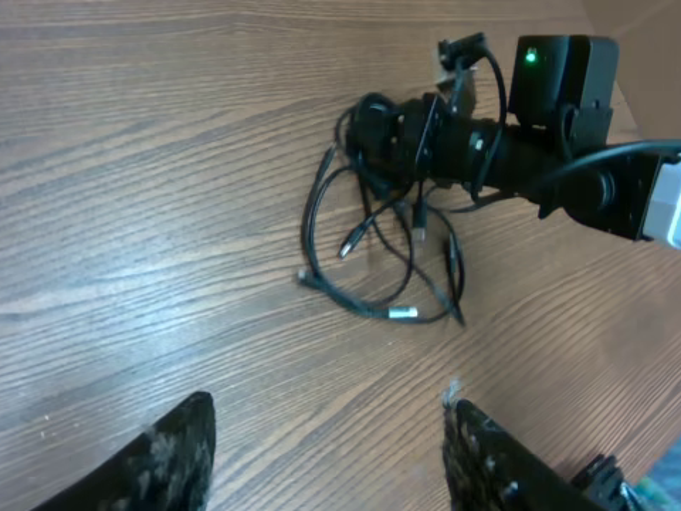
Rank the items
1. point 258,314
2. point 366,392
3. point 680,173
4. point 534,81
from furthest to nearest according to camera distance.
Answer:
1. point 366,392
2. point 258,314
3. point 534,81
4. point 680,173

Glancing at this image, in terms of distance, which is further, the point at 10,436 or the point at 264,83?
the point at 264,83

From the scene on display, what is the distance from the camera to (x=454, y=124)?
40.5 cm

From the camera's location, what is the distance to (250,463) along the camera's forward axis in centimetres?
36.5

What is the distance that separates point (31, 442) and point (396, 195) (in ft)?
1.221

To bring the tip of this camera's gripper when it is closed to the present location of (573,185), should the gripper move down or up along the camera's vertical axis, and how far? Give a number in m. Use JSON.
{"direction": "up", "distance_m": 0.083}

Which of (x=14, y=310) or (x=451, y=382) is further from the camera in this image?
(x=451, y=382)

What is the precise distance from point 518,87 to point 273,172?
224mm

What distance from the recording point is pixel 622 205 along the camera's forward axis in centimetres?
30.9

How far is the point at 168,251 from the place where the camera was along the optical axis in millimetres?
375

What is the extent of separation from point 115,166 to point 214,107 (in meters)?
0.108

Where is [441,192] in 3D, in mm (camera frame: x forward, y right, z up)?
(529, 116, 72)

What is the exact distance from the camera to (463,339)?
49.3cm

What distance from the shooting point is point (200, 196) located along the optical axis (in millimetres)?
399

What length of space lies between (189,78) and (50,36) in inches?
4.40

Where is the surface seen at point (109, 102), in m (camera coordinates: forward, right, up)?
(0.383, -0.193, 0.128)

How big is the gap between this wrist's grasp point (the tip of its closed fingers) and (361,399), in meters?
0.342

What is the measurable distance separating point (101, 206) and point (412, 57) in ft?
1.306

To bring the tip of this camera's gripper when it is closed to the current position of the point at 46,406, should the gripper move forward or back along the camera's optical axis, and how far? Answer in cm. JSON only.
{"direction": "forward", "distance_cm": 21.8}

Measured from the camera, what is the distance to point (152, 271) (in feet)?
1.202

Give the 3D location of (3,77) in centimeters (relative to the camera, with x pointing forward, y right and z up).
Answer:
(35.0, -26.0, 13.7)

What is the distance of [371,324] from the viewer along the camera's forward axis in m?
0.446

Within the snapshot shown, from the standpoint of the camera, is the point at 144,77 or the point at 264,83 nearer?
the point at 144,77

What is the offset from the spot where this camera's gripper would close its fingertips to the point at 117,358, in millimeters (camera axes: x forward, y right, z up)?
(245, -165, -43)

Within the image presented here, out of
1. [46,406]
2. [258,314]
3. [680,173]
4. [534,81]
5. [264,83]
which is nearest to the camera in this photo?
[680,173]

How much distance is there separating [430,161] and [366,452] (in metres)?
0.268

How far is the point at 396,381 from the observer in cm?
44.3
